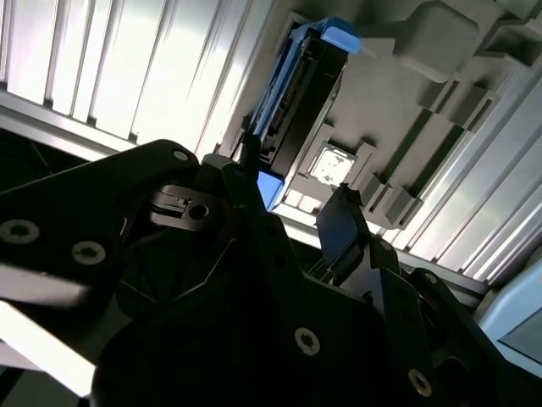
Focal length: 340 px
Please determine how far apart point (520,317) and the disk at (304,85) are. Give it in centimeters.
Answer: approximately 41 cm
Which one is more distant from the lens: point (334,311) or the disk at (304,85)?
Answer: the disk at (304,85)
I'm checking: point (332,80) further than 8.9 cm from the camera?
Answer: yes
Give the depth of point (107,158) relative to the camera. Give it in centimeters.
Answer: approximately 9 cm
